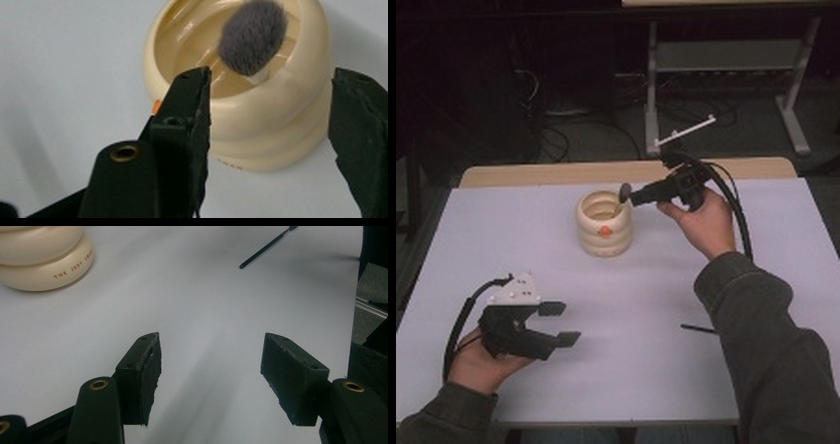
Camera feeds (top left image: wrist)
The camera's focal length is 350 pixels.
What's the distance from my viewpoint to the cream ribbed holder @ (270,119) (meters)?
From the lens, the cream ribbed holder @ (270,119) is about 0.163 m away.
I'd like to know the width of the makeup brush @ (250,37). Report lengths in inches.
From the image, the width of the makeup brush @ (250,37) is estimated at 1.0 in.
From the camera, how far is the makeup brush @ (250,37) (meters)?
The makeup brush @ (250,37) has a depth from the camera of 0.114 m.
